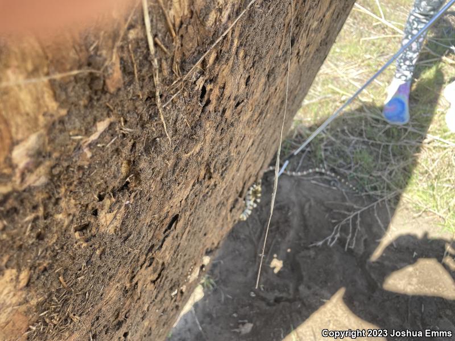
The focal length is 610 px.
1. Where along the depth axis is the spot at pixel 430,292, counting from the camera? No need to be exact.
About 2.37 m.
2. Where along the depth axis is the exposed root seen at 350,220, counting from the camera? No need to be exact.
About 2.52 m.
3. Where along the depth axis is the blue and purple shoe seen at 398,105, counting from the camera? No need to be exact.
About 2.82 m.
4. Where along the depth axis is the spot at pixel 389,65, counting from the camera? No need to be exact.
About 3.09 m.
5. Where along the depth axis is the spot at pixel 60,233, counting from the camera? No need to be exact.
About 1.20 m.
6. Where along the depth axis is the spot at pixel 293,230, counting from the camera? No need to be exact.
About 2.47 m.
